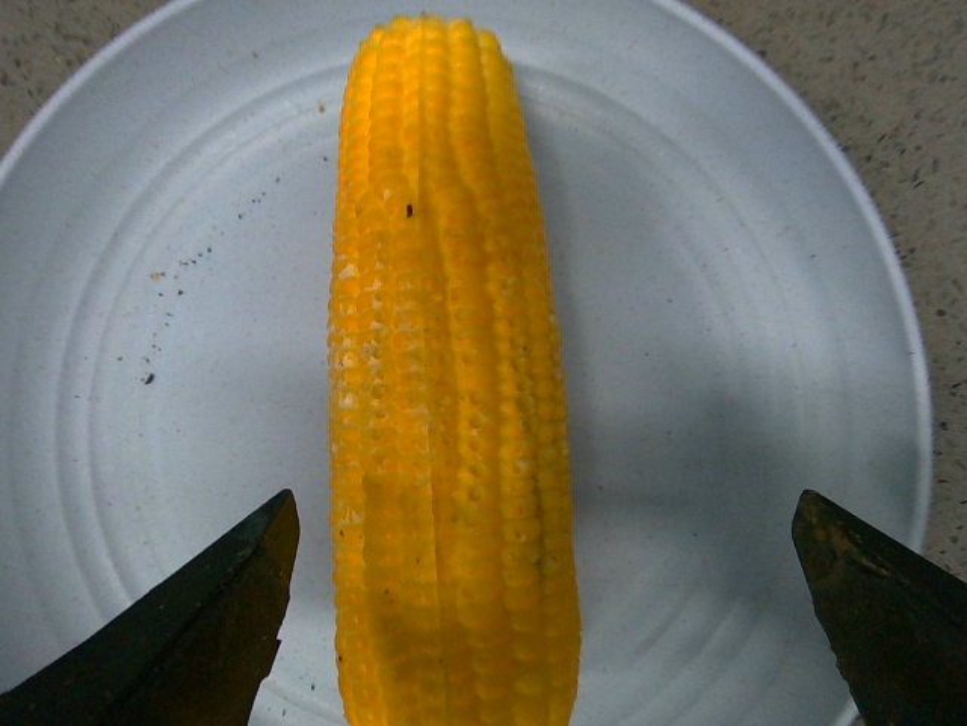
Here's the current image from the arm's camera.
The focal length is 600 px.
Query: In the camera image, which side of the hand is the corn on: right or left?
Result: left
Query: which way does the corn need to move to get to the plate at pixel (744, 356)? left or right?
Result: right
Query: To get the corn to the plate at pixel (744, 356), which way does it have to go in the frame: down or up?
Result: up
